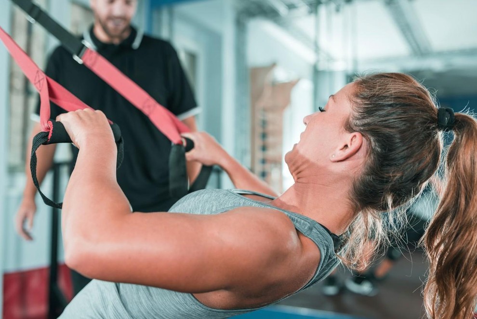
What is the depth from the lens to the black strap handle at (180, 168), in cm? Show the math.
Opposite edges: (183, 137), (183, 196)
Actual size across the view ≈ 15.1 cm
Apparent size = 196 - 137 = 59 px
Focal length ≈ 430 px
Distance from the camera = focal length · actual size / apparent size = 430 · 15.1 / 59 = 110.1 cm
